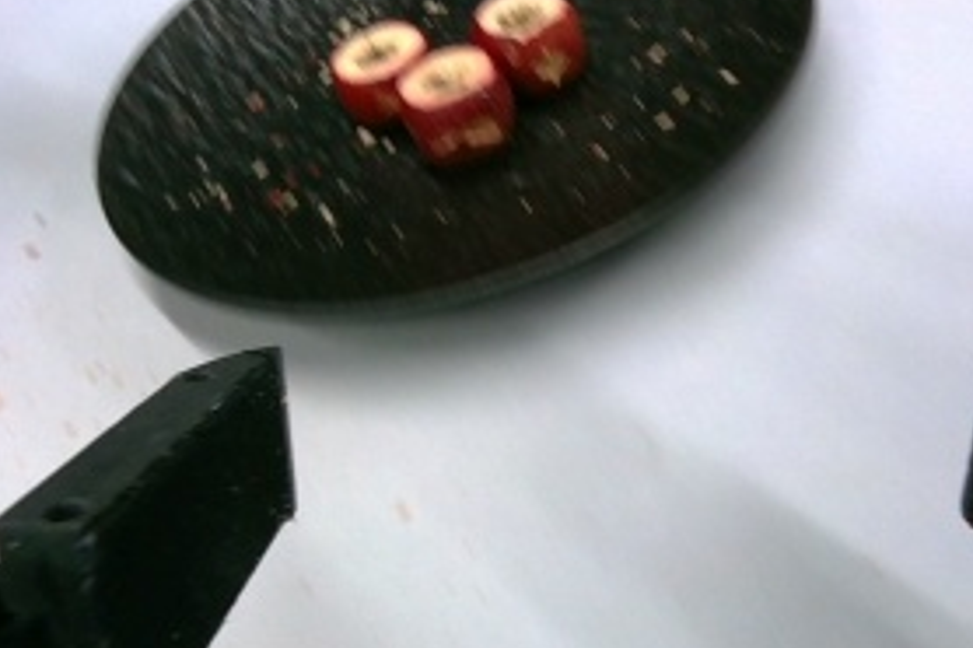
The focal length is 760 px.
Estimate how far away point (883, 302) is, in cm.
16.5
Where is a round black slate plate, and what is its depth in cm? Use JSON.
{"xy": [274, 204], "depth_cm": 20.4}
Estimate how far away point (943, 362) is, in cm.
15.4
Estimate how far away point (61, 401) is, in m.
0.195
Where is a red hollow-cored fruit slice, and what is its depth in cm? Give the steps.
Position in the image: (453, 89)
Endpoints: (408, 121), (507, 88)
Apparent size = √((507 - 408)² + (121 - 88)²) = 104 px
True size ≈ 2.7 cm
Distance from the camera = focal length × true size / apparent size = 760 × 2.7 / 104 = 19.7 cm
